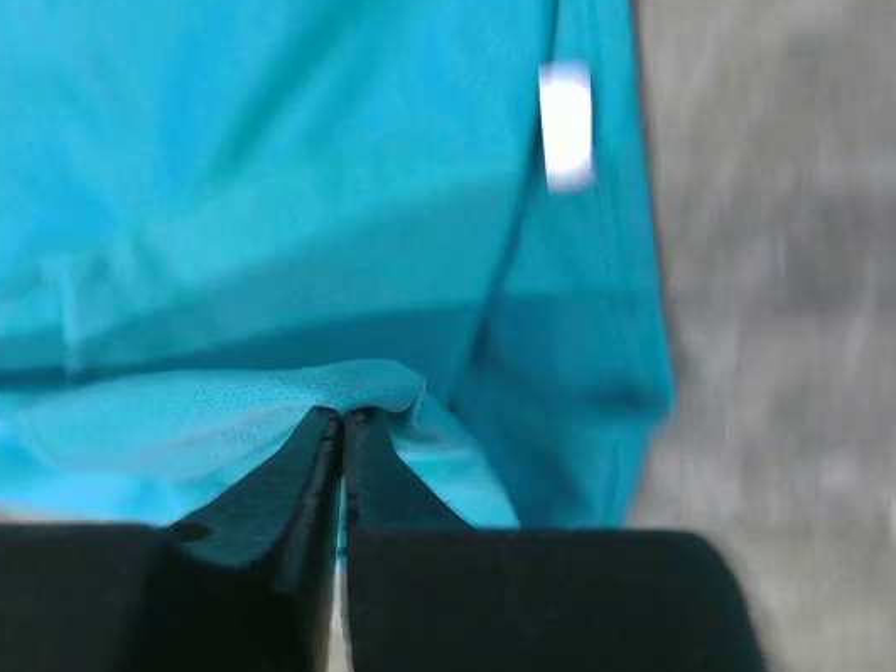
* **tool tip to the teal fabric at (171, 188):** 12.4 cm
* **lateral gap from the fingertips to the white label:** right: 5.6 cm
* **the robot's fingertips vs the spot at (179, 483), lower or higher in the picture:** higher
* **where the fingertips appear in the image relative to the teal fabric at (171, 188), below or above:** below
